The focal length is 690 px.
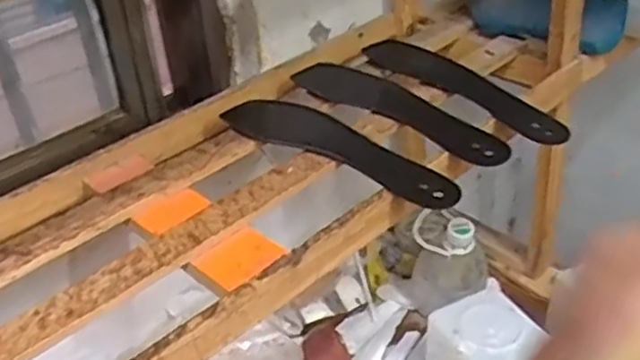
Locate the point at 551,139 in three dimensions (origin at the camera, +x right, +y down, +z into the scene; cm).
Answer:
(22.3, -3.9, 66.0)

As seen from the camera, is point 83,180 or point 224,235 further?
point 83,180

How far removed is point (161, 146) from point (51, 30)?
9.18 inches

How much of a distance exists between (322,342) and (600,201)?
2.977 ft

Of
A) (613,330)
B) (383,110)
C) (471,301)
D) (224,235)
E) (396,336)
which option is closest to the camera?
(613,330)

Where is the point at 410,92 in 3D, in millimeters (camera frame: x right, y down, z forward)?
(97, -94, 741)

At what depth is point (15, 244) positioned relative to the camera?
0.577 metres

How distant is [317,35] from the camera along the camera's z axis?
878 mm

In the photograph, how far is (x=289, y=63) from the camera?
33.63 inches

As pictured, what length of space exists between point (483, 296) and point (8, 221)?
1.709 feet

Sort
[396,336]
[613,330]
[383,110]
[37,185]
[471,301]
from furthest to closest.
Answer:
[396,336], [471,301], [383,110], [37,185], [613,330]

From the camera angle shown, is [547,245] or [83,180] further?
[547,245]

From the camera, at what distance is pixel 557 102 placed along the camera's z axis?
850 mm

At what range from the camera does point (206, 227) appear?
57.5 cm

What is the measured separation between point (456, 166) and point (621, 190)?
96.5 cm

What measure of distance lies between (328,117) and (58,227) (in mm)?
282

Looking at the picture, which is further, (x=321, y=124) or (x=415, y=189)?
(x=321, y=124)

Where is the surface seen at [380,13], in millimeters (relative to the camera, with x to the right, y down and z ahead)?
(84, -232, 955)

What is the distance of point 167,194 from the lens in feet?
2.062

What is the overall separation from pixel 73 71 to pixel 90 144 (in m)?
0.108

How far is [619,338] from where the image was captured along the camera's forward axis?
4.16 inches

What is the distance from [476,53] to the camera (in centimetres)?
83.4

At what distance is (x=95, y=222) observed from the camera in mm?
599
